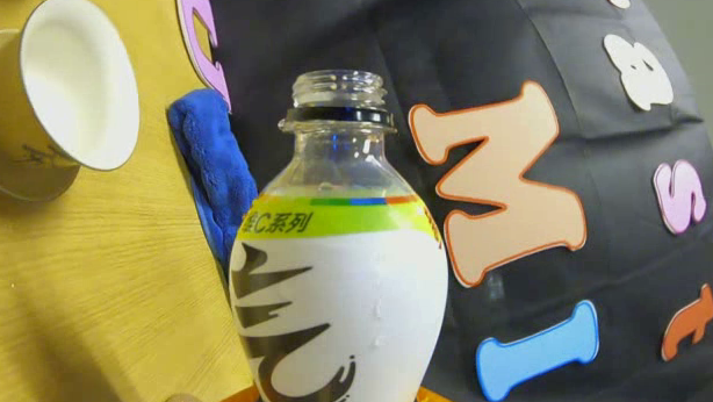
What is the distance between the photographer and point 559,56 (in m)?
0.712

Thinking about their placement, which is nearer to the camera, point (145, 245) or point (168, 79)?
point (145, 245)

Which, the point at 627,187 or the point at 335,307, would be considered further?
the point at 627,187

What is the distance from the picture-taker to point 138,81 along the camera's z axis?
13.69 inches

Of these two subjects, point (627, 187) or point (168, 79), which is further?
point (627, 187)

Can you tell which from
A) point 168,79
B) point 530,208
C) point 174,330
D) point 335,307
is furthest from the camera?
point 530,208

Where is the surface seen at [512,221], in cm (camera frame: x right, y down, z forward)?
(30.8, 4.2, 68.8)

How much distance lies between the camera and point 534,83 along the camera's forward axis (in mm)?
700

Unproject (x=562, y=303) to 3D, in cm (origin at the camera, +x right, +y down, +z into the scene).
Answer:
(45.2, 24.5, 69.4)

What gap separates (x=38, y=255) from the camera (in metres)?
0.150

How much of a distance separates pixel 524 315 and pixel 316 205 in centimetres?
75.5

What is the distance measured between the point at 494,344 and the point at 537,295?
147mm

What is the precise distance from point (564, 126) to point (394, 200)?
772 millimetres

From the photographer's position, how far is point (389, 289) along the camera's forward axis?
0.083 m

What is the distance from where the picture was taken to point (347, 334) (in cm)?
8.1

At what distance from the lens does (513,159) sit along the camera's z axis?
686 millimetres

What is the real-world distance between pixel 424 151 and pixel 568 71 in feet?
1.421

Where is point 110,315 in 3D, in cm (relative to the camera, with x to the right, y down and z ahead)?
(-16.8, 8.6, 20.3)

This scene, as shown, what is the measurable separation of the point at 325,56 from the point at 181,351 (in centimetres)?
65.0

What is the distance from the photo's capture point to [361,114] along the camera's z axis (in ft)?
0.326

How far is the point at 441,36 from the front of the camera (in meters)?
0.708

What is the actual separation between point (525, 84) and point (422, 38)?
242 mm

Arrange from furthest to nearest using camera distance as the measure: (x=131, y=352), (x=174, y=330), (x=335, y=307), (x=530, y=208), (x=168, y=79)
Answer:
(x=530, y=208) → (x=168, y=79) → (x=174, y=330) → (x=131, y=352) → (x=335, y=307)
